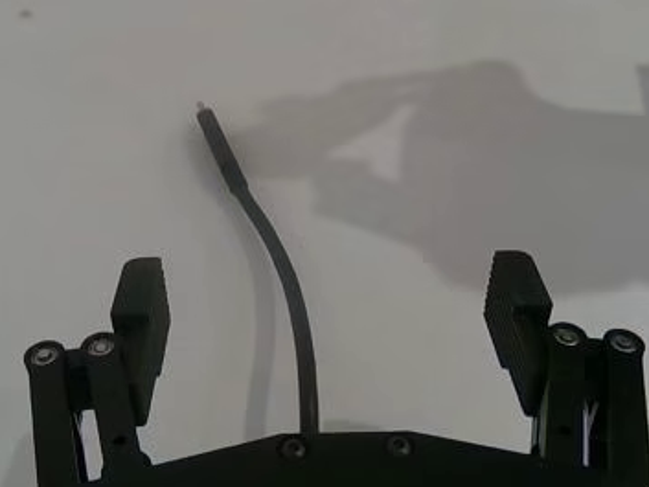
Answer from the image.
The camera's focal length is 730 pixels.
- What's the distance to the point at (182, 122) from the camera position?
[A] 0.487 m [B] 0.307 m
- B
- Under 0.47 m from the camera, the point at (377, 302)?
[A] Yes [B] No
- A
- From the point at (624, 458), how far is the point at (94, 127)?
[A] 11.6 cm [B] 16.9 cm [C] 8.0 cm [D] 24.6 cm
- D
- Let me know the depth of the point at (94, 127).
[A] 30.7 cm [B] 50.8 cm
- A
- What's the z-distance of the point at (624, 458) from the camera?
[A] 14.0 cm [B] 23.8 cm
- A
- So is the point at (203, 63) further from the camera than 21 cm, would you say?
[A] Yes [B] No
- A
